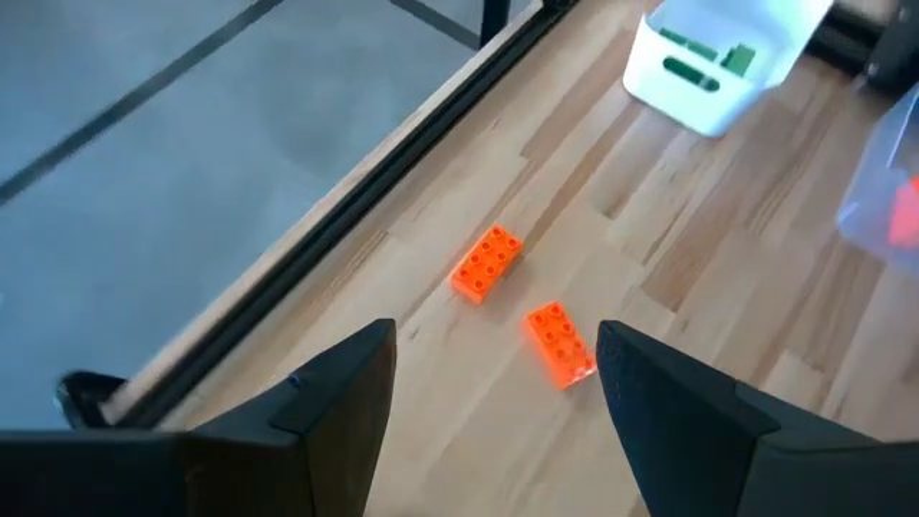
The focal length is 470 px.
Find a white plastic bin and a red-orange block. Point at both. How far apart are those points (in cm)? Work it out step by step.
White plastic bin: pixel (770, 26), depth ≈ 51.3 cm
Red-orange block: pixel (553, 335), depth ≈ 37.1 cm
Difference in the image plane ≈ 42.0 cm
Depth difference = 51.3 - 37.1 = 14.2 cm
Straight-line distance = sqrt(difference in the image plane^2 + depth difference^2) = sqrt(42.0^2 + 14.2^2) = 44.3 cm
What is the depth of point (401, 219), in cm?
43.3
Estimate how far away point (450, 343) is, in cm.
38.8
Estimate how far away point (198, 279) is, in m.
1.298
